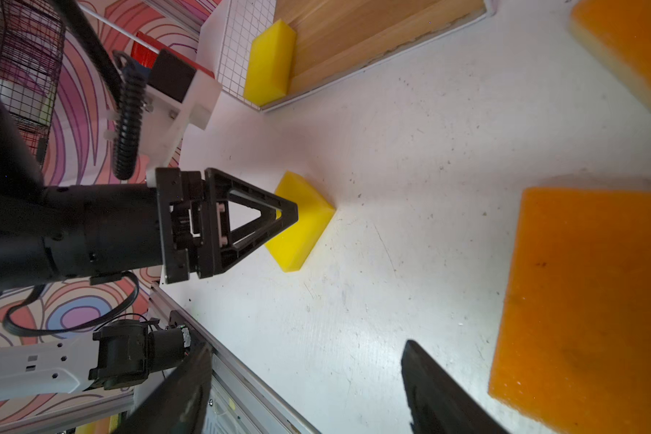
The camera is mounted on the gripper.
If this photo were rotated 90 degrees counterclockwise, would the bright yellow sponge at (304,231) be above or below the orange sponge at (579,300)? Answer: Below.
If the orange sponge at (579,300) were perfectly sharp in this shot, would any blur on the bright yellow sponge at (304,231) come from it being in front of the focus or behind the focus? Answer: Behind the focus.
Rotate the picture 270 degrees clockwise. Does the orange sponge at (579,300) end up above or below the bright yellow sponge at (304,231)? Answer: Above.
